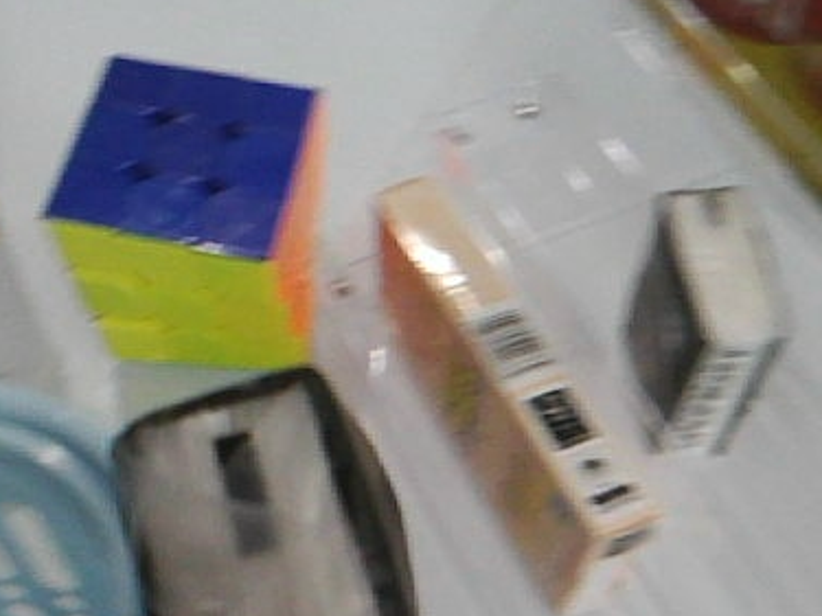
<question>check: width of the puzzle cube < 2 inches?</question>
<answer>No.</answer>
